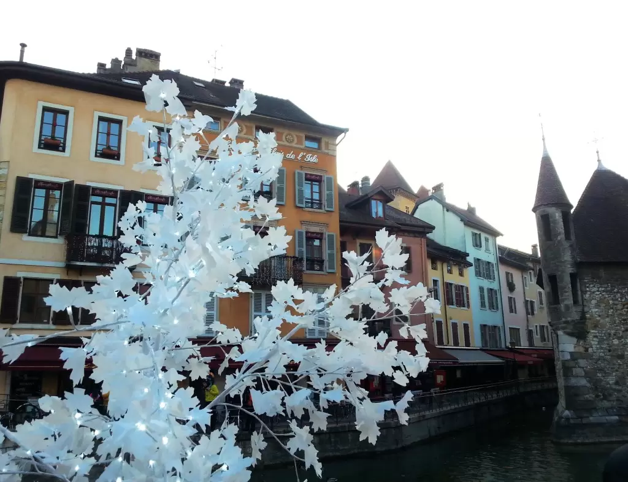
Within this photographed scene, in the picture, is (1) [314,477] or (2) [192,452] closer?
(2) [192,452]

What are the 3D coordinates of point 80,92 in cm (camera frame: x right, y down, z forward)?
(-825, -526, 1819)

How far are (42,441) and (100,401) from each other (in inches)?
442

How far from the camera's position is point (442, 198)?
38375mm

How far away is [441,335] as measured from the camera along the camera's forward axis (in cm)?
3039

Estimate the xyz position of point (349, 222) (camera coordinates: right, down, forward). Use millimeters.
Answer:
(1739, -877, 24938)

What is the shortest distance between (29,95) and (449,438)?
2024cm

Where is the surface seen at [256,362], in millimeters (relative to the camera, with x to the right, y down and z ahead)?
(-360, 764, 3227)

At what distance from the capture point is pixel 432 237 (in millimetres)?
37094

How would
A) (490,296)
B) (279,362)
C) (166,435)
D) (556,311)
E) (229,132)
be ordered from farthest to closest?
1. (490,296)
2. (556,311)
3. (229,132)
4. (279,362)
5. (166,435)

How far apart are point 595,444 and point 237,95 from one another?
20745 mm

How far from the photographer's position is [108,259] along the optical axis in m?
16.8

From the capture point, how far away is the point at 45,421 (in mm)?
2848

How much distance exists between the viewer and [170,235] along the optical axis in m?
2.96

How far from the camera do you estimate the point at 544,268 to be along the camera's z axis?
896 inches

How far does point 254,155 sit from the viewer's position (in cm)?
382

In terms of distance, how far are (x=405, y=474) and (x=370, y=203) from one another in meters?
15.1

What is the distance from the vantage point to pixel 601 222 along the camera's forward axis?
23156 mm

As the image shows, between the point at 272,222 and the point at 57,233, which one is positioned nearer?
the point at 57,233

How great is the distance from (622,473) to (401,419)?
1600 mm

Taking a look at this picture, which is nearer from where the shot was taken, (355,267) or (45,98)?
(355,267)

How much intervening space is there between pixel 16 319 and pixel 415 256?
64.9 feet

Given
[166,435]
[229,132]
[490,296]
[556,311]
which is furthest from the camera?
[490,296]
